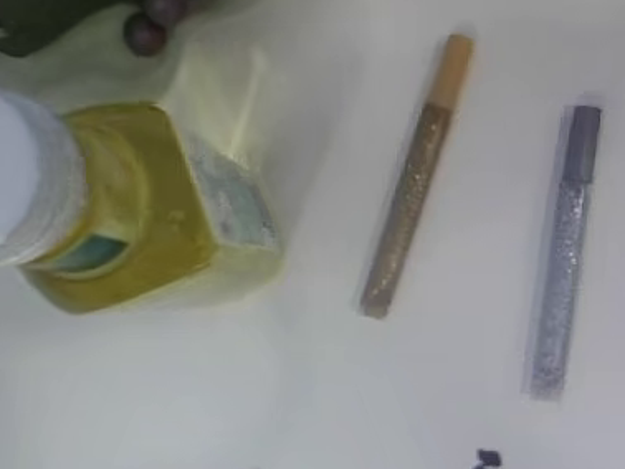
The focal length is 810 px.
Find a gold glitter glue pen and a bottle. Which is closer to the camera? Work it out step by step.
Gold glitter glue pen: at (437, 114), depth: about 36.1 cm
Bottle: at (113, 208), depth: about 21.2 cm
Depths: 21.2 < 36.1
Answer: bottle
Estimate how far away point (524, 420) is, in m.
0.367
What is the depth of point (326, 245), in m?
0.375
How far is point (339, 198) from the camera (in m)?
0.374
